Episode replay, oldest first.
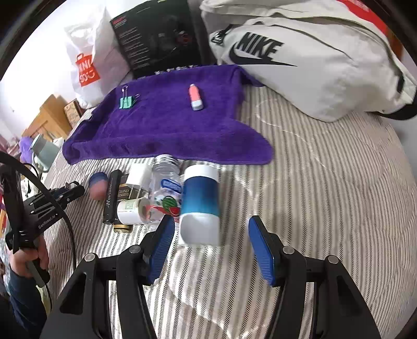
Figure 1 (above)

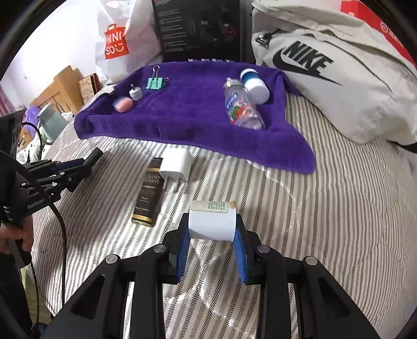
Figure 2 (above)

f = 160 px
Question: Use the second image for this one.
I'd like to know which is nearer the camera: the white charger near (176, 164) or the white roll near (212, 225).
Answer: the white roll

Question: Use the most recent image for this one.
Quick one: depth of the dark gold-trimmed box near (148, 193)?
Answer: approx. 155 millimetres

